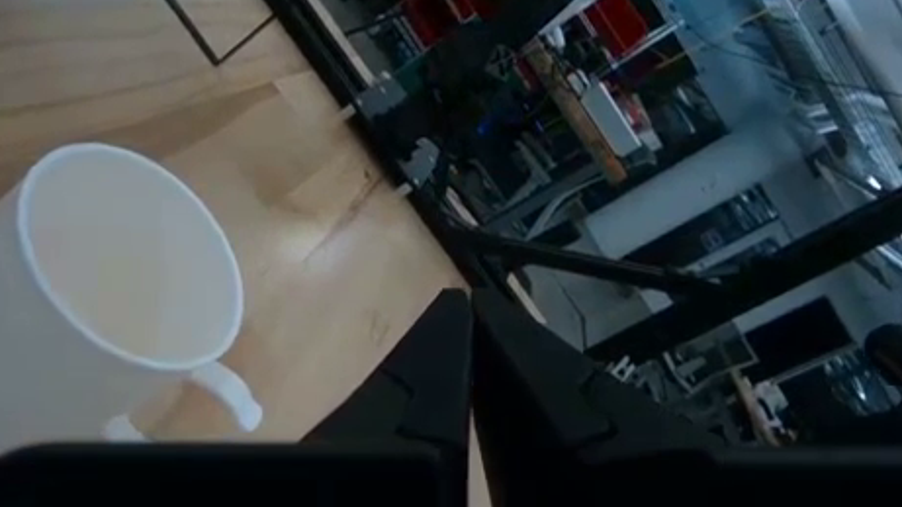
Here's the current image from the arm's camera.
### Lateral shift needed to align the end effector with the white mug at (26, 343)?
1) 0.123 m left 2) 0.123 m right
1) 0.123 m left

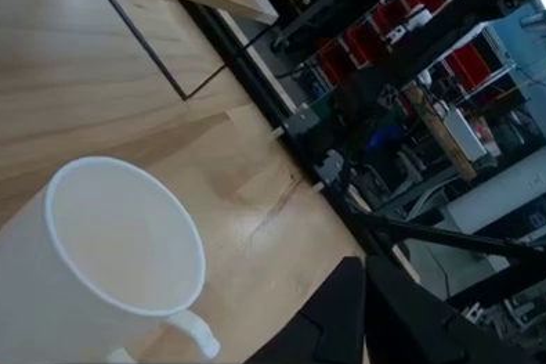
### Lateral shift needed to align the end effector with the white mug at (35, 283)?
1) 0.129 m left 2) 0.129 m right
1) 0.129 m left

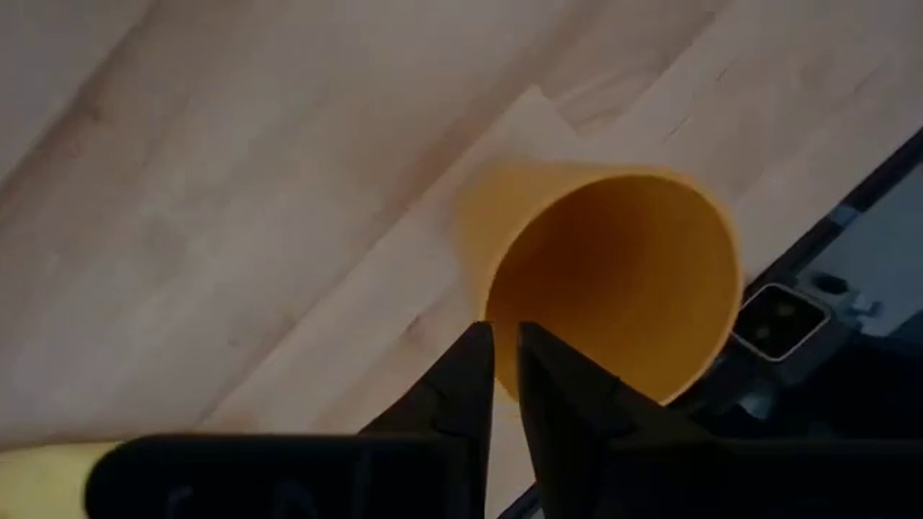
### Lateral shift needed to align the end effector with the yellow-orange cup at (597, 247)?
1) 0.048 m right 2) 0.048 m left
1) 0.048 m right

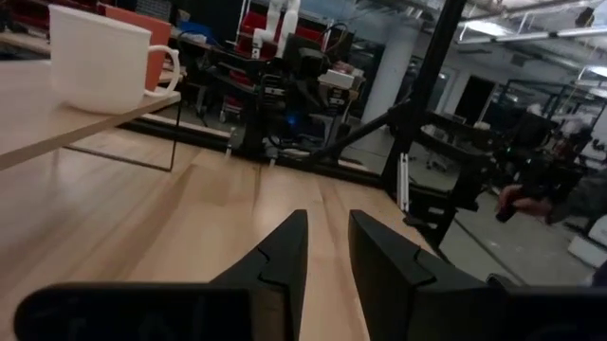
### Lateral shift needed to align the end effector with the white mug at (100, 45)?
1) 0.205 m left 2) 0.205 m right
1) 0.205 m left

